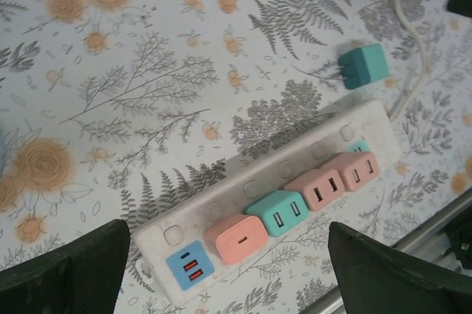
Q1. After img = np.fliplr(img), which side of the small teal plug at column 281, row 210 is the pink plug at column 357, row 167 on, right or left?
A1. Left

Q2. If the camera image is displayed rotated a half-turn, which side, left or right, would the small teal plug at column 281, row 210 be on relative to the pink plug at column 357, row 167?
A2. Right

